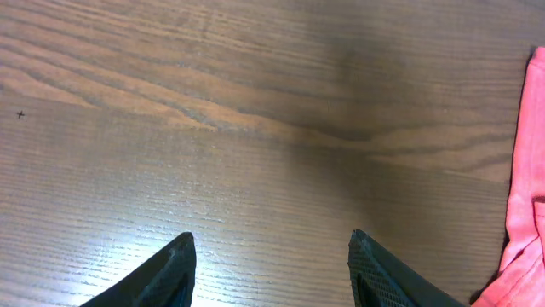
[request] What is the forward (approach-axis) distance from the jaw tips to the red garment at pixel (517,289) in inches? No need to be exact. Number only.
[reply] 4
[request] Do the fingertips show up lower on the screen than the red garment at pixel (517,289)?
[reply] no
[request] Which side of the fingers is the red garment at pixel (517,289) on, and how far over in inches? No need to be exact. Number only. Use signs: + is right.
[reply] 9
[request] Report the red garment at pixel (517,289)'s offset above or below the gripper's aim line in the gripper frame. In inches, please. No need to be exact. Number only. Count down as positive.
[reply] 6
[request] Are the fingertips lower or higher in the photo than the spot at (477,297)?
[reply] higher
